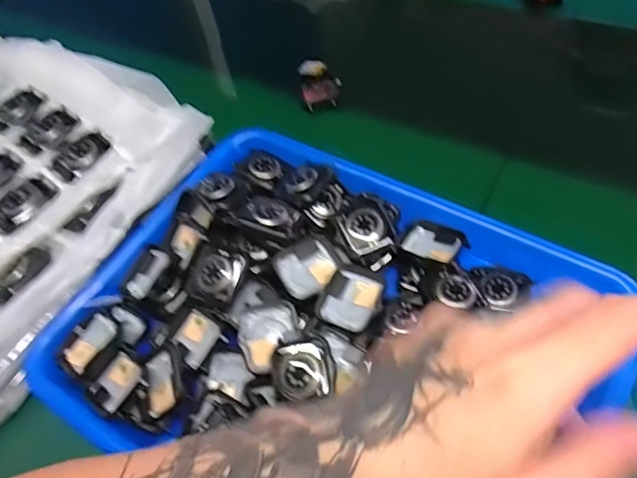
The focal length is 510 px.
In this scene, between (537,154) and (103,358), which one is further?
(537,154)

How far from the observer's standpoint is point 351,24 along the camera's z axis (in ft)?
3.471

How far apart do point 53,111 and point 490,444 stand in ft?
1.395

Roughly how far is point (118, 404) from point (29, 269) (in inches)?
4.66

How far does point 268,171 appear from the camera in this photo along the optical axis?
39.8cm

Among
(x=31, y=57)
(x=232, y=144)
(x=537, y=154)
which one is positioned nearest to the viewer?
(x=232, y=144)

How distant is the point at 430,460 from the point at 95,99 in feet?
1.274

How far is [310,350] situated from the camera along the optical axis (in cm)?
30.2

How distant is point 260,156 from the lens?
1.337ft

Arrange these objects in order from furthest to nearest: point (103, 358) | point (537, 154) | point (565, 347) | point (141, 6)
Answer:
point (537, 154), point (141, 6), point (103, 358), point (565, 347)

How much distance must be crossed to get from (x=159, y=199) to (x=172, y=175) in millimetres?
21

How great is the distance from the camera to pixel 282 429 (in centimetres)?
18.8

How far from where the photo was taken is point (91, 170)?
1.273ft

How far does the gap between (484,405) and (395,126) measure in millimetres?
990

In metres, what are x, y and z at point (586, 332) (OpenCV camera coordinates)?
(0.087, 0.030, 0.159)

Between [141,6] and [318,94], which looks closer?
[318,94]

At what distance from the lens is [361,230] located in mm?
338

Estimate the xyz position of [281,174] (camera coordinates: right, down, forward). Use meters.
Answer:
(-0.028, -0.051, 0.399)

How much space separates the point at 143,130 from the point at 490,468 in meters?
0.344

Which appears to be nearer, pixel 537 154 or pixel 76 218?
pixel 76 218

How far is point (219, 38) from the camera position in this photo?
92.0cm

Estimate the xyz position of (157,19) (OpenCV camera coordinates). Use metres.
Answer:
(-0.268, -0.366, 0.860)

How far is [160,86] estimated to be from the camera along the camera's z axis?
0.420 m
